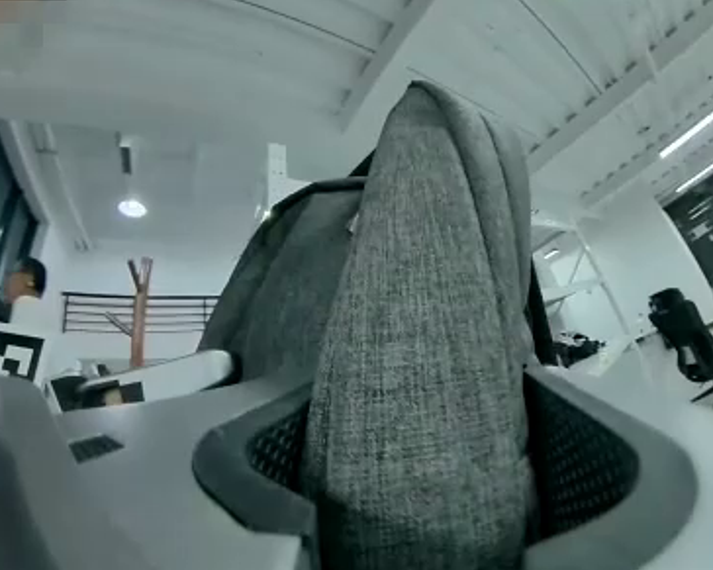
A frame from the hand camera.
Input: How far is the point at (337, 339) from me, looking through this camera?
Output: roughly 88 millimetres
Input: Need to know the nearer one: the point at (373, 398) or the point at (200, 77).
Output: the point at (373, 398)
Input: Work out which of the point at (339, 388) and the point at (302, 40) is closer to the camera.
Output: the point at (339, 388)
Input: Please tell me the depth of the point at (404, 12) as seen from the camera.
Output: roughly 1020 millimetres
